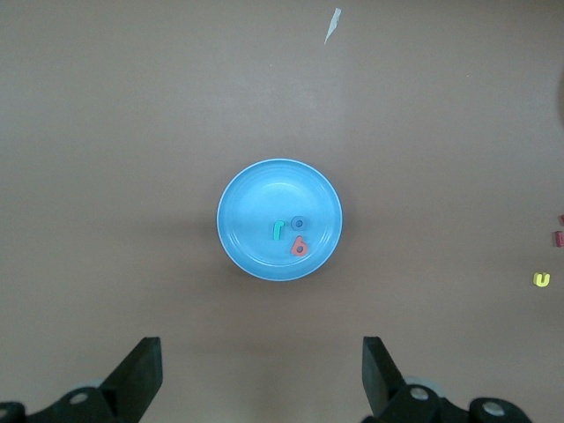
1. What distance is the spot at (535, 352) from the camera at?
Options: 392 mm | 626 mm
626 mm
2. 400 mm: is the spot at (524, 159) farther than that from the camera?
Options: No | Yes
Yes
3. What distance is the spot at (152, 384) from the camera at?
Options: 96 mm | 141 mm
141 mm
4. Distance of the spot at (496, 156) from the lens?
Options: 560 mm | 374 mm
560 mm
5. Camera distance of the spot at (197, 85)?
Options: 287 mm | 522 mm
522 mm
